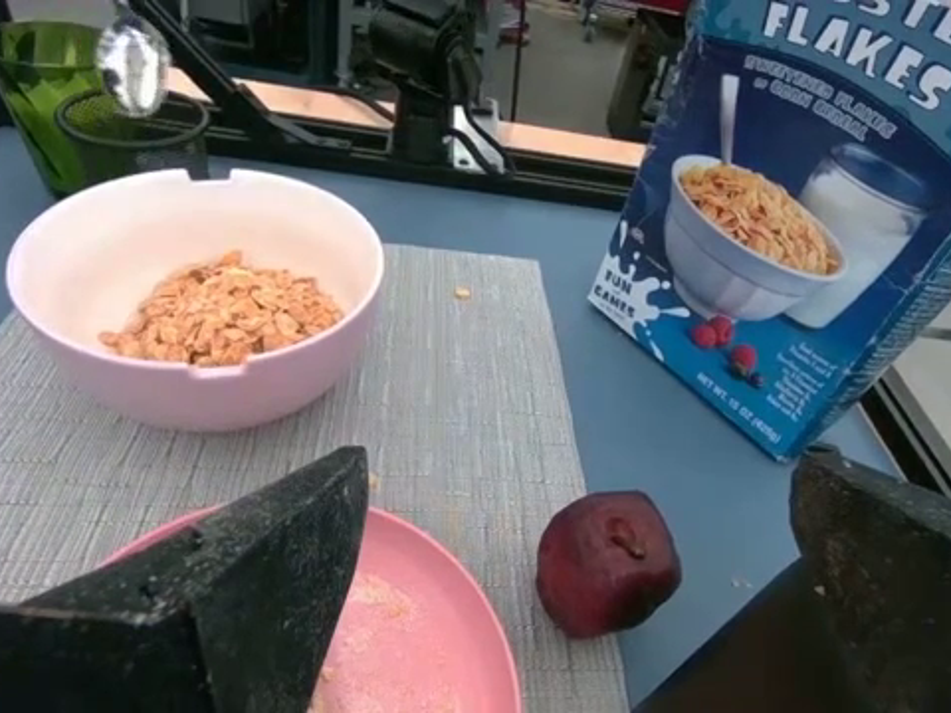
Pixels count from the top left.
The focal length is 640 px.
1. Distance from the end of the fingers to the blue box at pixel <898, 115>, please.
It's 12.3 in.
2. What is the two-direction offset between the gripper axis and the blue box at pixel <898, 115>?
Move 7.2 in right and 2.3 in up.
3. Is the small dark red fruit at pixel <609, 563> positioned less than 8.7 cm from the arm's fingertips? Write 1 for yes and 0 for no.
0
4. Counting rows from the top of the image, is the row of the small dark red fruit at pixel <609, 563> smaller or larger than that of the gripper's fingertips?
The row number is larger for the small dark red fruit at pixel <609, 563>.
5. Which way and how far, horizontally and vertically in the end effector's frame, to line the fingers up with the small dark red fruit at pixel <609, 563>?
It's 1.2 in right and 4.7 in down.
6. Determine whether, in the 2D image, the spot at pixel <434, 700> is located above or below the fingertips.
The spot at pixel <434, 700> appears below the fingertips in the 2D image.
